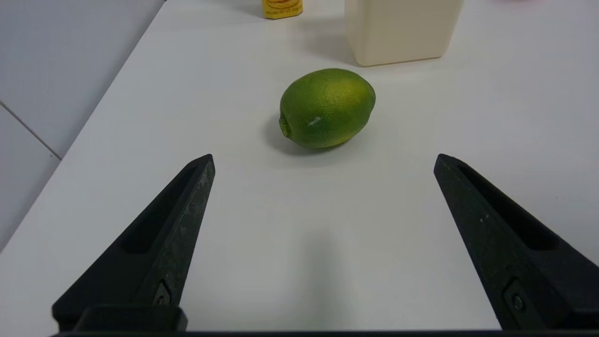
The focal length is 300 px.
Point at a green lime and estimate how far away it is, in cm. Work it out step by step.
Position in the image: (327, 108)
Edges: (280, 108), (372, 108)
Size in pixels = 372 - 280 = 92 px
Real size ≈ 8.3 cm
Distance from the camera = focal length × real size / size in pixels = 300 × 8.3 / 92 = 27.1 cm
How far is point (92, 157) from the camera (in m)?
0.314
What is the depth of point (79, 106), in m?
0.352
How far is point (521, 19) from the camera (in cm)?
40.5
